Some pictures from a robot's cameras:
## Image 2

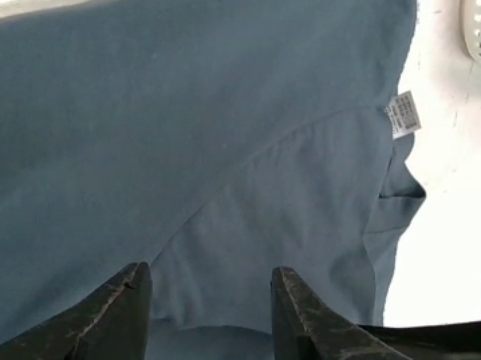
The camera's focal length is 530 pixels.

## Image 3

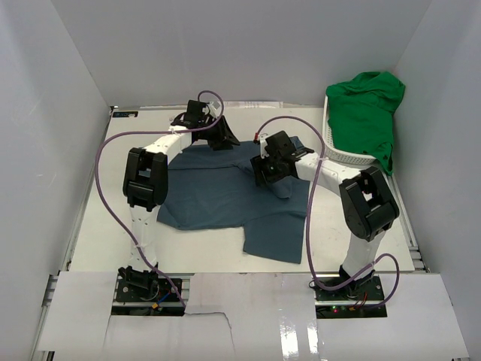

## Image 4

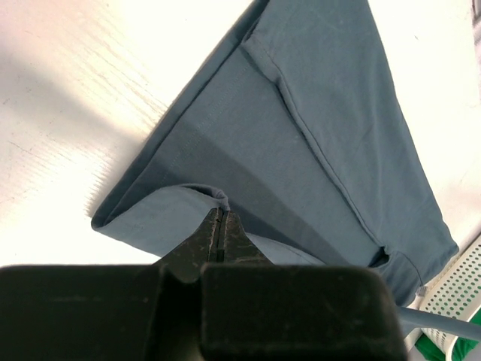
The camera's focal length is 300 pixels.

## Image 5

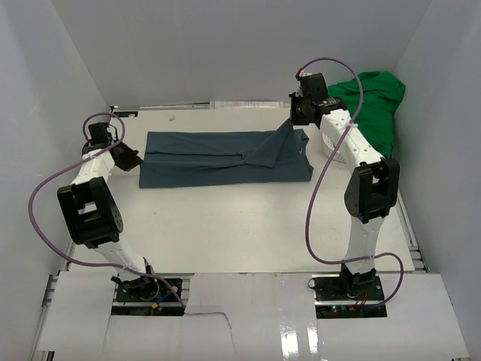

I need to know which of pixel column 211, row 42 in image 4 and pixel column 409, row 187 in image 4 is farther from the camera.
pixel column 409, row 187 in image 4
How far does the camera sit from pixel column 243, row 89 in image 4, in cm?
22.1 centimeters
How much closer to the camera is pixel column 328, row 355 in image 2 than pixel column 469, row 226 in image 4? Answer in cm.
53.7 centimeters
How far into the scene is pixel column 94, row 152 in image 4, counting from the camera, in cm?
18.5 centimeters
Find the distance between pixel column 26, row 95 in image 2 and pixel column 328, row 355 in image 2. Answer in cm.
13.6 centimeters
